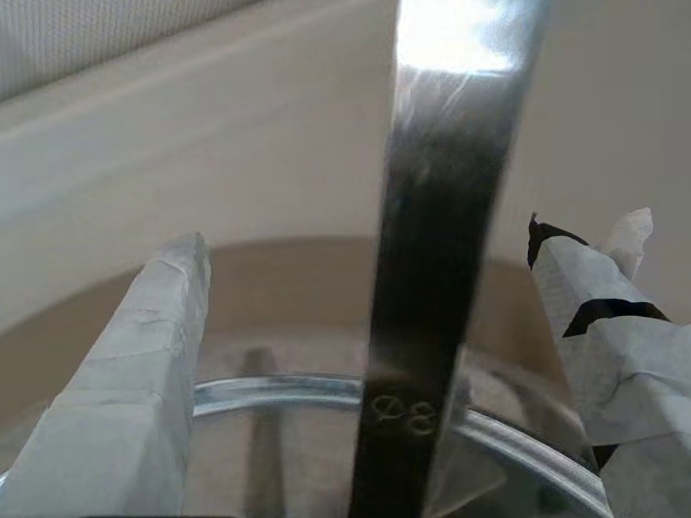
what is distance of the surface at (x=156, y=221) to the camera
A rough figure will do.
18 centimetres
Can you measure the surface at (x=362, y=101) to the surface at (x=226, y=93)? A rough figure will do.
5 centimetres
Estimate the camera's range to the surface at (x=226, y=93). A rough figure will do.
19 centimetres
quick q: the surface at (x=95, y=246) under 38 centimetres from the cam? Answer yes or no.
yes
Please report the distance between the lens and the surface at (x=132, y=111). A rough figure will do.
18 centimetres
Is the surface at (x=57, y=190) less than 8 centimetres from the camera? Answer yes or no.
no
what depth is the surface at (x=362, y=101) at
A rough figure will do.
19 centimetres
How far apart are the surface at (x=95, y=246) and the surface at (x=57, y=190) in real space, point to point? A rough figure will do.
3 centimetres
